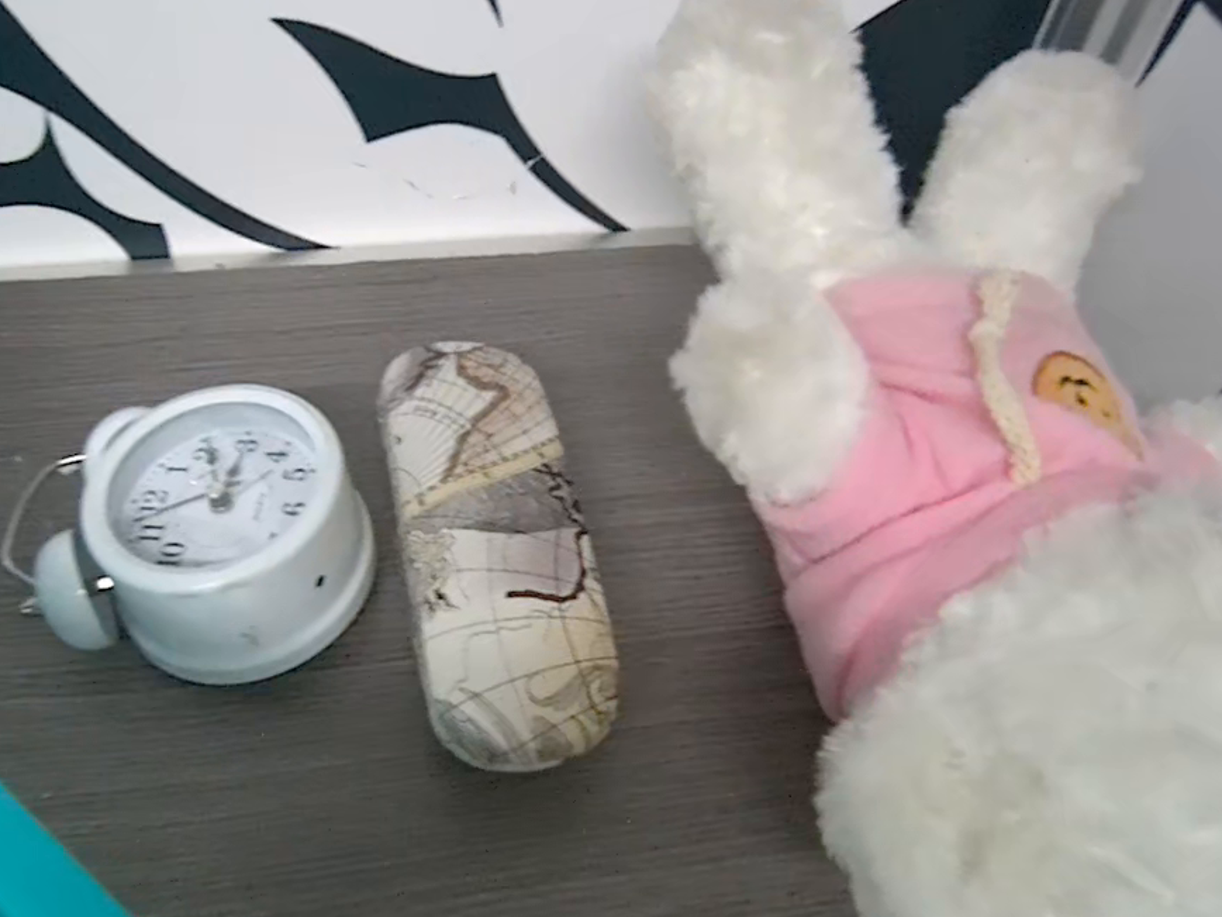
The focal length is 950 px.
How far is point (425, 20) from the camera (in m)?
0.386
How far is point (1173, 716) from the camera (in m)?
0.198
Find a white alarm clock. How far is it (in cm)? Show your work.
Position in the image: (217, 526)
Edges: (78, 487), (373, 580)
Size in the image = √((373 − 78)² + (580 − 487)²) = 309 px
True size ≈ 9.3 cm
Depth = focal length × true size / size in the image = 950 × 9.3 / 309 = 28.6 cm
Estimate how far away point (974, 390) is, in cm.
24.6
